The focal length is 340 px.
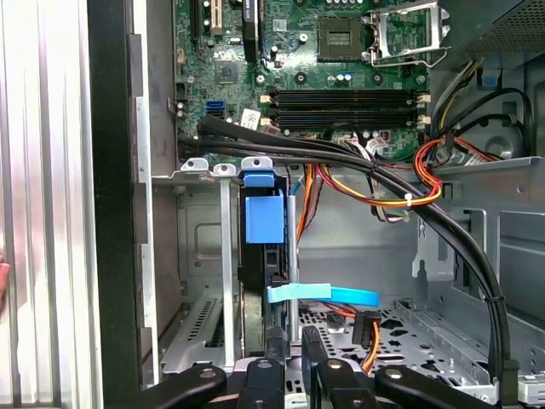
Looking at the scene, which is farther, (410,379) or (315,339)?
(315,339)

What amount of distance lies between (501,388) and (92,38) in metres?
0.28

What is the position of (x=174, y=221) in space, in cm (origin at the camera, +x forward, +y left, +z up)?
(32.0, 9.4, -1.3)

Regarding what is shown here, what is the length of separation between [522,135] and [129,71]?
14.47 inches

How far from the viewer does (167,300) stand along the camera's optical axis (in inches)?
10.73

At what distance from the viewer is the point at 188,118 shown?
32.0 cm

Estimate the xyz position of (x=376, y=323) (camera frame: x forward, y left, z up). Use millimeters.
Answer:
(203, -63, -70)

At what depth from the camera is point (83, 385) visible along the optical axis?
34.8cm

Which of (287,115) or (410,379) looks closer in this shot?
(410,379)

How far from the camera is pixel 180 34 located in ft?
1.04

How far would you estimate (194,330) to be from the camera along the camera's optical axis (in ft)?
0.83

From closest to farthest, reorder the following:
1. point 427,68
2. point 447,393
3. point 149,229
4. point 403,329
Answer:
1. point 447,393
2. point 149,229
3. point 403,329
4. point 427,68

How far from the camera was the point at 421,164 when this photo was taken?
11.68 inches

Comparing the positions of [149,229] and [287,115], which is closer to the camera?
[149,229]

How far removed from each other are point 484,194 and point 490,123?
0.445 ft

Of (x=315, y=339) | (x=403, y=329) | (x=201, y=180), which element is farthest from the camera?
(x=403, y=329)

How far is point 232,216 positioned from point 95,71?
101 mm

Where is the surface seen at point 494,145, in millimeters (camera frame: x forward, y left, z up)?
(343, -228, 65)

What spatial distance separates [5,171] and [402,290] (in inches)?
16.69

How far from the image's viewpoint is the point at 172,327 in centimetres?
27.4

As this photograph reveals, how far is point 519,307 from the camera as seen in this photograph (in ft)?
0.90

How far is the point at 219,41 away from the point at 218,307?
0.25 metres

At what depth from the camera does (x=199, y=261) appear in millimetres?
340
